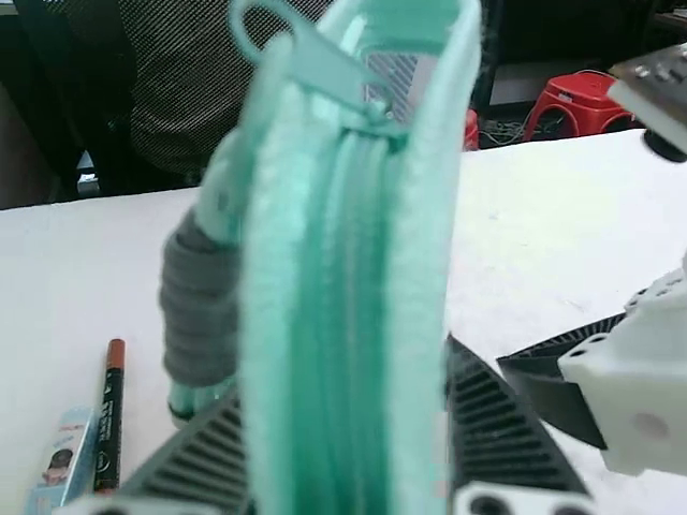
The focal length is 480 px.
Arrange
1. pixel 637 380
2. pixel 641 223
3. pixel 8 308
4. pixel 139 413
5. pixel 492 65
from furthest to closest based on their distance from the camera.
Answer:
pixel 492 65 > pixel 641 223 > pixel 8 308 > pixel 139 413 > pixel 637 380

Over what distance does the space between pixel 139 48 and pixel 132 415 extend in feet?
1.437

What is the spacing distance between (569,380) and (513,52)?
2077 millimetres

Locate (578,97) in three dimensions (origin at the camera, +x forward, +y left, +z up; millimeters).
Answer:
(1634, -785, 544)

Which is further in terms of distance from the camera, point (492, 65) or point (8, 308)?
point (492, 65)

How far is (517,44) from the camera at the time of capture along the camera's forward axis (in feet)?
6.348

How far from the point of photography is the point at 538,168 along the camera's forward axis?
1.686 ft

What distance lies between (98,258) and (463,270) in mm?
286

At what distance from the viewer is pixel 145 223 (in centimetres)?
42.0

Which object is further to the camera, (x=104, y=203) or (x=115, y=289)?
(x=104, y=203)

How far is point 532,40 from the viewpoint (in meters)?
1.923

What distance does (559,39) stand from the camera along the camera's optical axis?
191.8 centimetres

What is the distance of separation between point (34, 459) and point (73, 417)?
0.092 feet

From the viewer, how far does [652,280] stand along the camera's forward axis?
37.1 centimetres

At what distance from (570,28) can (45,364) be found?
84.41 inches

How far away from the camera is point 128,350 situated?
0.308 meters

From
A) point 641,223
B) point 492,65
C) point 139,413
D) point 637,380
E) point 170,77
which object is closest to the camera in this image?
point 637,380

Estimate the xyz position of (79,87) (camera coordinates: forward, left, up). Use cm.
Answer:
(57.4, 31.2, 20.3)

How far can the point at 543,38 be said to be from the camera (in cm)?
191.7

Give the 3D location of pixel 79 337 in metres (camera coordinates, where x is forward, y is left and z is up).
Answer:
(0.317, 0.172, -0.051)

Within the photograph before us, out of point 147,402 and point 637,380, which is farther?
point 147,402

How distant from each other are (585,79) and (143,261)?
1.822 m

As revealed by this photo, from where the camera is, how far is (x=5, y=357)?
0.994 ft
